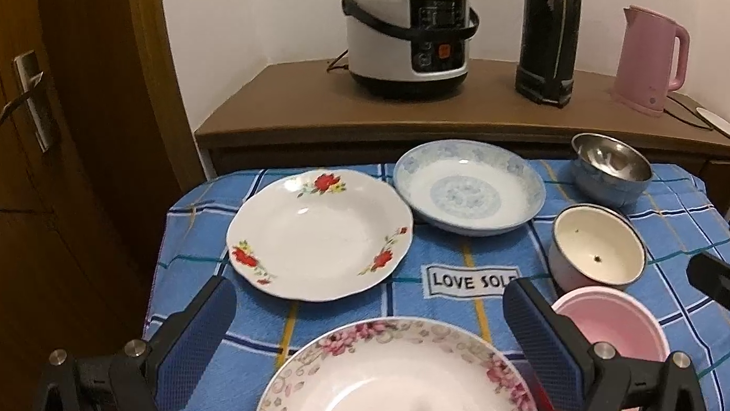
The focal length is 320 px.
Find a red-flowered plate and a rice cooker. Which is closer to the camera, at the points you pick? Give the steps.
Red-flowered plate: pixel (325, 233), depth ~ 30.7 cm
Rice cooker: pixel (412, 22), depth ~ 38.9 cm
Comparison: 30.7 < 38.9
Answer: red-flowered plate
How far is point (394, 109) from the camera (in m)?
0.44
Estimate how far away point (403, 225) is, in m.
0.28
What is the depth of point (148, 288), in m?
0.52
